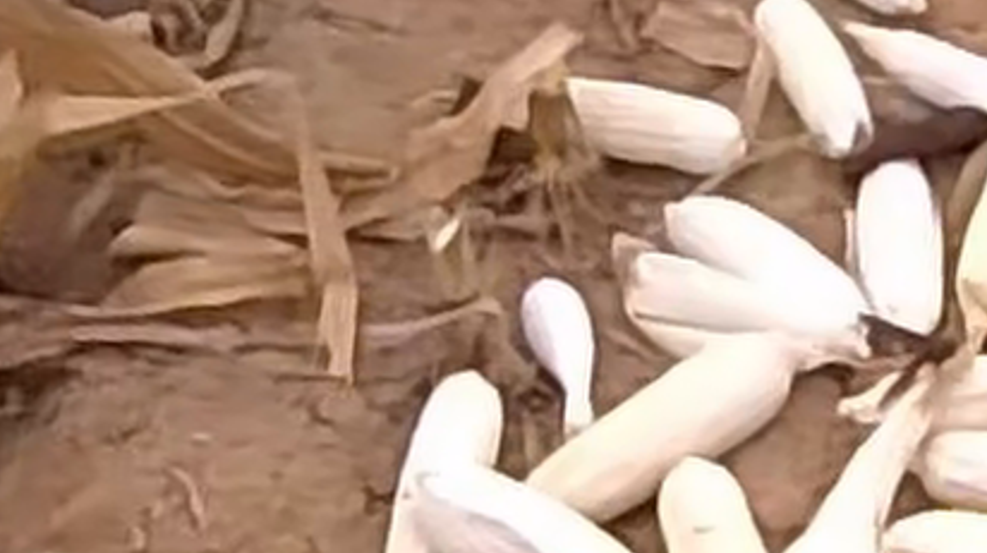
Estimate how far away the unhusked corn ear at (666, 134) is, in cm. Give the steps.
Edges: (571, 115), (746, 141)
Real size: about 13.2 cm
Apparent size = sqrt((746 - 571)^2 + (141 - 115)^2) = 177 px
Focal length: about 1920 px
Depth = focal length * real size / apparent size = 1920 * 13.2 / 177 = 143.2 cm
